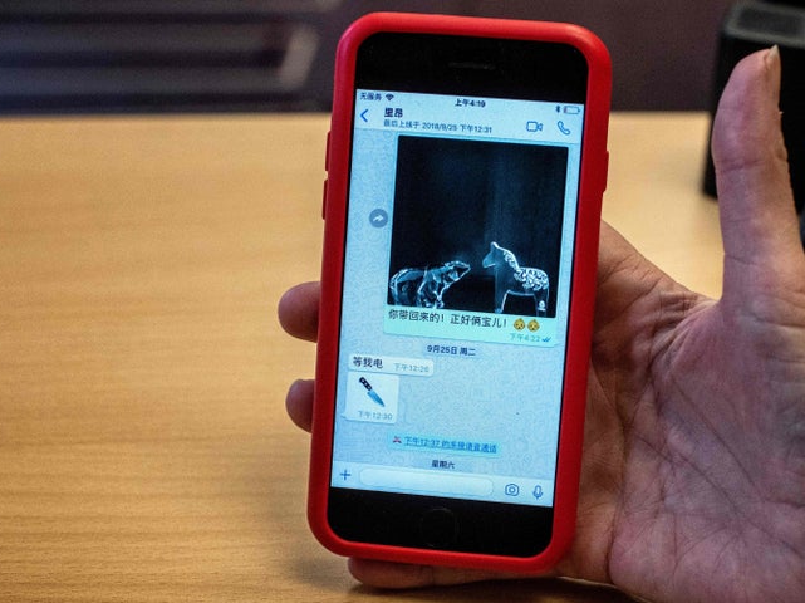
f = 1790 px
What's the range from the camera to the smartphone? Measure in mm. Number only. 465
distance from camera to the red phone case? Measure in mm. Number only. 461
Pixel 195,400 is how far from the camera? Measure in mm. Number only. 527
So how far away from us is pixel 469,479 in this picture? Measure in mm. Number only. 461
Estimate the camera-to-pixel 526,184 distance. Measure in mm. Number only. 464
